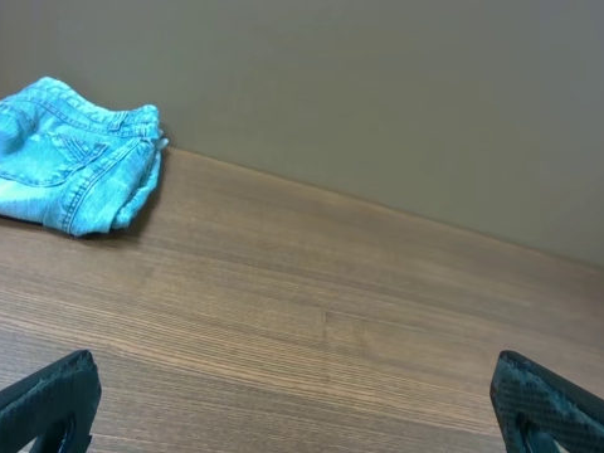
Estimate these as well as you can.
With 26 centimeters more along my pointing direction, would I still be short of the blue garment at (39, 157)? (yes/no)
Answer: yes
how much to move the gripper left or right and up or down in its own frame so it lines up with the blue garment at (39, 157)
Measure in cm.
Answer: 27.3 left, then 4.9 down
